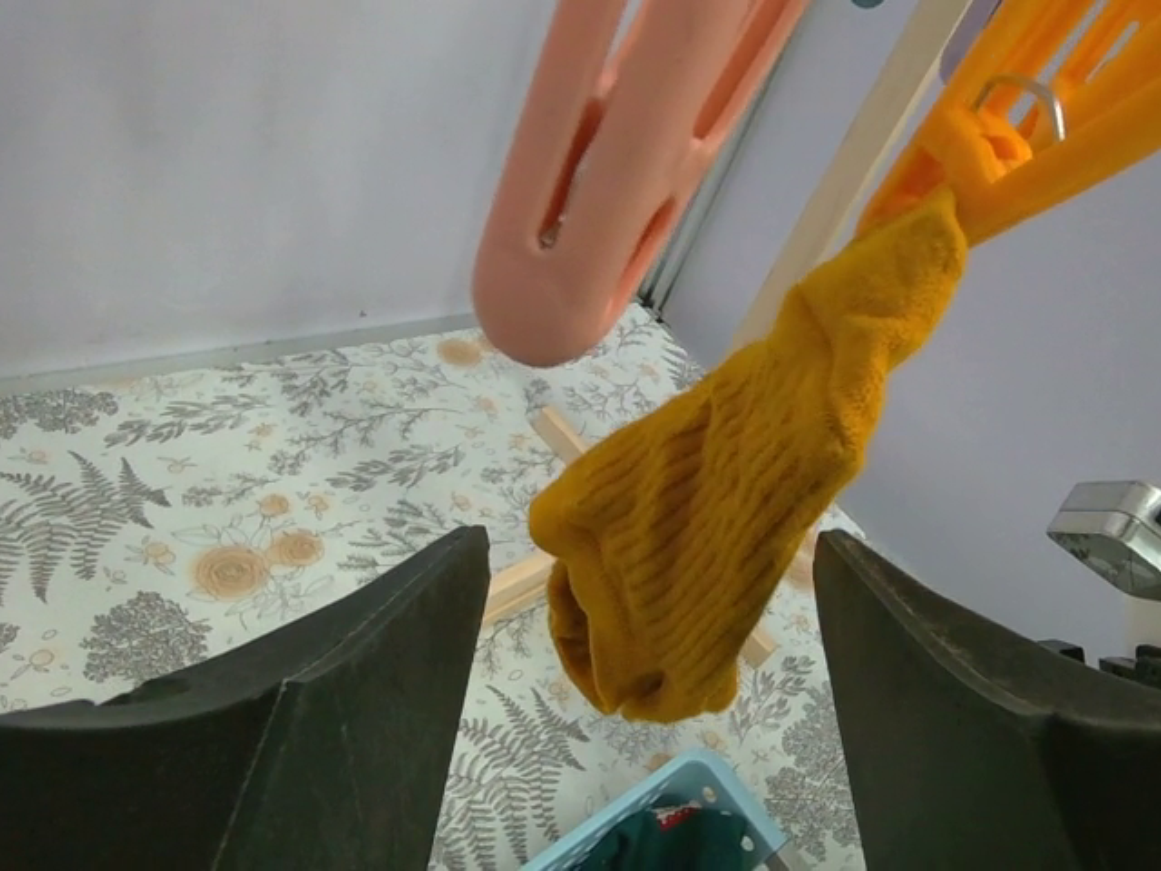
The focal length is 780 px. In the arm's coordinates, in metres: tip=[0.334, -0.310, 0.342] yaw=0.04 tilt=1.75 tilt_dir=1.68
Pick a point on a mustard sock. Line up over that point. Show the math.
Mustard sock: at (728, 472)
Going straight down, the gripper lands at: (652, 541)
Offset right in the picture ≈ 0.002 m
Offset up in the picture ≈ -0.009 m, ignoring height (the point only appears above the landing spot because of the viewpoint)
Picture right, in the arm's axes = (cos(yaw), sin(yaw)) = (cos(0.04), sin(0.04)) = (0.999, 0.040)
Picture up, in the arm's axes = (-sin(yaw), cos(yaw)) = (-0.040, 0.999)
Move = offset right × picture right + offset up × picture up = 0.002 × (0.999, 0.040) + (-0.009) × (-0.040, 0.999) = (0.002, -0.009) m
New position = tip + move = (0.334, -0.310) + (0.002, -0.009) = (0.336, -0.319) m
Length of the move = √(0.002² + (-0.009)²) = 0.009 m
Already lined up (within 0.02 m)? 0.009 < 0.02, so yes
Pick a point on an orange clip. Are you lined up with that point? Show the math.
Orange clip: at (1089, 93)
Going straight down, the gripper lands at: (652, 541)
Offset right in the picture ≈ 0.022 m
Offset up in the picture ≈ 0.003 m
Picture right, in the arm's axes = (cos(yaw), sin(yaw)) = (cos(0.04), sin(0.04)) = (0.999, 0.040)
Picture up, in the arm's axes = (-sin(yaw), cos(yaw)) = (-0.040, 0.999)
Move = offset right × picture right + offset up × picture up = 0.022 × (0.999, 0.040) + 0.003 × (-0.040, 0.999) = (0.022, 0.004) m
New position = tip + move = (0.334, -0.310) + (0.022, 0.004) = (0.356, -0.306) m
Length of the move = √(0.022² + 0.004²) = 0.022 m
Lined up (within 0.02 m)? 0.022 ≥ 0.02, so no
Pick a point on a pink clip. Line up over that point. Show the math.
Pink clip: at (617, 164)
Going straight down, the gripper lands at: (652, 541)
Offset right in the picture ≈ -0.034 m
Offset up in the picture ≈ -0.034 m, ignoring height (the point only appears above the landing spot because of the viewpoint)
Picture right, in the arm's axes = (cos(yaw), sin(yaw)) = (cos(0.04), sin(0.04)) = (0.999, 0.040)
Picture up, in the arm's axes = (-sin(yaw), cos(yaw)) = (-0.040, 0.999)
Move = offset right × picture right + offset up × picture up = -0.034 × (0.999, 0.040) + (-0.034) × (-0.040, 0.999) = (-0.033, -0.035) m
New position = tip + move = (0.334, -0.310) + (-0.033, -0.035) = (0.301, -0.345) m
Length of the move = √((-0.033)² + (-0.035)²) = 0.048 m
Already lined up (within 0.02 m)? 0.048 ≥ 0.02, so no
